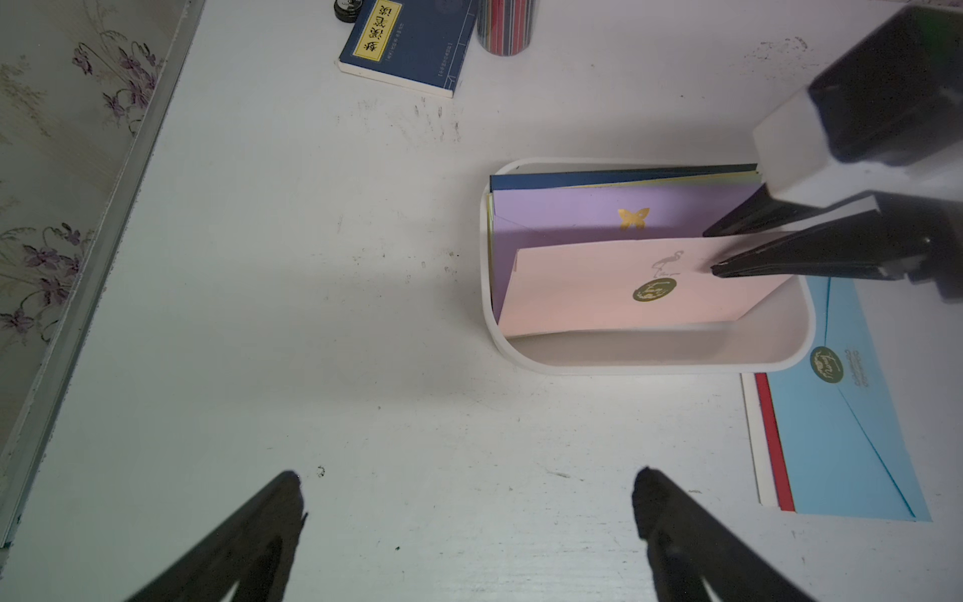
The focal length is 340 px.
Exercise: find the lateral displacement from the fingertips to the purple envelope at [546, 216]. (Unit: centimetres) right: 5.1 centimetres
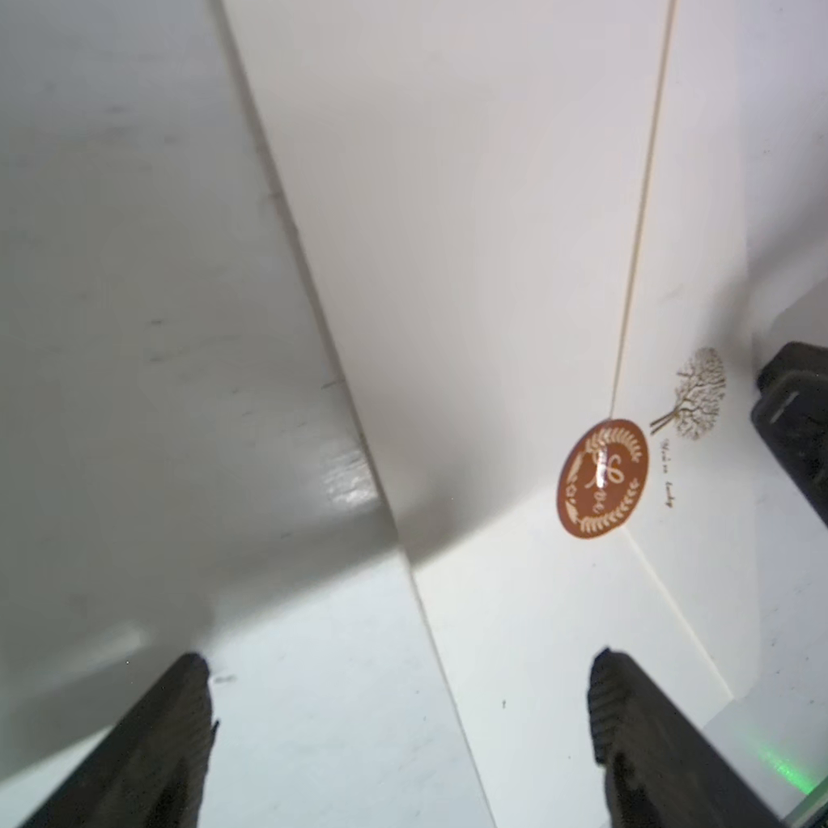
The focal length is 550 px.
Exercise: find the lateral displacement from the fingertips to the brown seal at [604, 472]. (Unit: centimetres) right: 4.7 centimetres
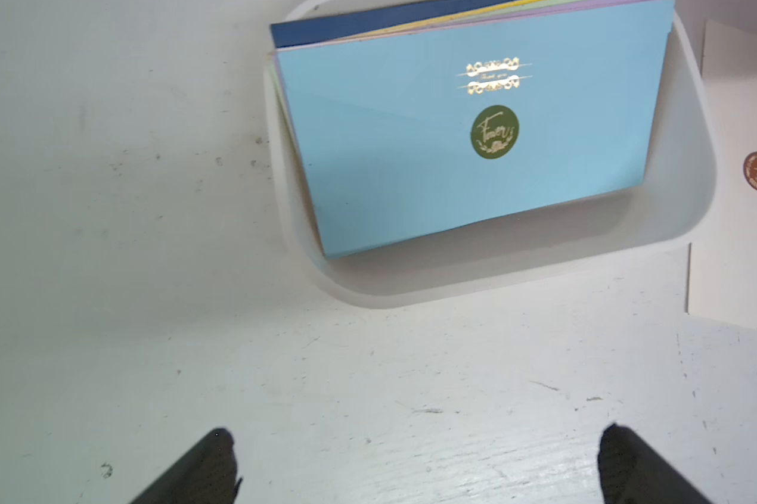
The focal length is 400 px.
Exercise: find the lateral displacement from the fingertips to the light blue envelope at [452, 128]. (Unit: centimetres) right: 1.3 centimetres
